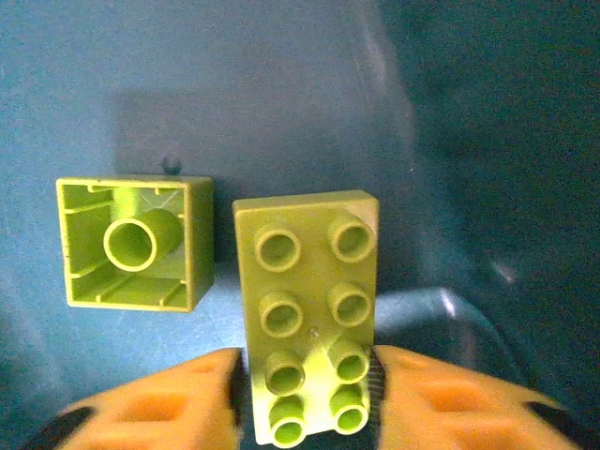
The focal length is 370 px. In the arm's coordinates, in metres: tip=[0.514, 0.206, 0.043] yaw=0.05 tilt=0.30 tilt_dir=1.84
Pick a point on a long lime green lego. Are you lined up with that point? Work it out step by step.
Long lime green lego: pixel (305, 272)
Spot straight below the gripper: (307, 364)
Gap right in the picture ≈ -0.001 m
Gap up in the picture ≈ 0.025 m
Picture right, in the arm's axes = (cos(yaw), sin(yaw)) = (cos(0.05), sin(0.05)) = (0.999, 0.050)
Picture up, in the arm's axes = (-sin(yaw), cos(yaw)) = (-0.050, 0.999)
Move = gap right × picture right + gap up × picture up = -0.001 × (0.999, 0.050) + 0.025 × (-0.050, 0.999) = (-0.002, 0.025) m
New position = tip + move = (0.514, 0.206) + (-0.002, 0.025) = (0.512, 0.231) m
Distance to move = √((-0.002)² + 0.025²) = 0.025 m
Lined up (within 0.02 m)? 0.025 ≥ 0.02, so no
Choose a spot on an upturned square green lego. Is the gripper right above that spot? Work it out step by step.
Upturned square green lego: pixel (136, 244)
Spot straight below the gripper: (307, 364)
Gap right in the picture ≈ -0.043 m
Gap up in the picture ≈ 0.031 m
Picture right, in the arm's axes = (cos(yaw), sin(yaw)) = (cos(0.05), sin(0.05)) = (0.999, 0.050)
Picture up, in the arm's axes = (-sin(yaw), cos(yaw)) = (-0.050, 0.999)
Move = gap right × picture right + gap up × picture up = -0.043 × (0.999, 0.050) + 0.031 × (-0.050, 0.999) = (-0.045, 0.029) m
New position = tip + move = (0.514, 0.206) + (-0.045, 0.029) = (0.469, 0.235) m
Distance to move = √((-0.045)² + 0.029²) = 0.054 m
Lined up (within 0.02 m)? 0.054 ≥ 0.02, so no
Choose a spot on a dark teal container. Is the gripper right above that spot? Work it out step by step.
Dark teal container: pixel (281, 94)
Spot straight below the gripper: (307, 364)
Gap right in the picture ≈ -0.007 m
Gap up in the picture ≈ 0.070 m
Picture right, in the arm's axes = (cos(yaw), sin(yaw)) = (cos(0.05), sin(0.05)) = (0.999, 0.050)
Picture up, in the arm's axes = (-sin(yaw), cos(yaw)) = (-0.050, 0.999)
Move = gap right × picture right + gap up × picture up = -0.007 × (0.999, 0.050) + 0.070 × (-0.050, 0.999) = (-0.010, 0.070) m
New position = tip + move = (0.514, 0.206) + (-0.010, 0.070) = (0.504, 0.276) m
Distance to move = √((-0.010)² + 0.070²) = 0.071 m
Lined up (within 0.02 m)? 0.071 ≥ 0.02, so no
